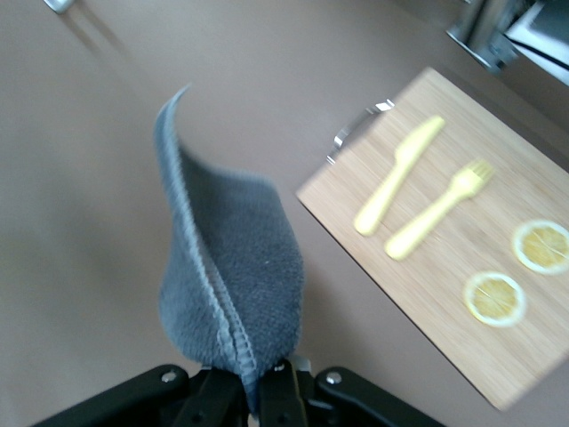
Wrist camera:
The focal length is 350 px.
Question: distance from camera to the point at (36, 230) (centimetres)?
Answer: 55.1 centimetres

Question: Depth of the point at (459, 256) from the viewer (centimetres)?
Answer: 39.6 centimetres

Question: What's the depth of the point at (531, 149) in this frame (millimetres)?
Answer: 396 millimetres

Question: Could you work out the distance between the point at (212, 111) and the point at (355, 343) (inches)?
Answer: 14.8 inches

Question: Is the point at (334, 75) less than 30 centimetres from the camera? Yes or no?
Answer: no

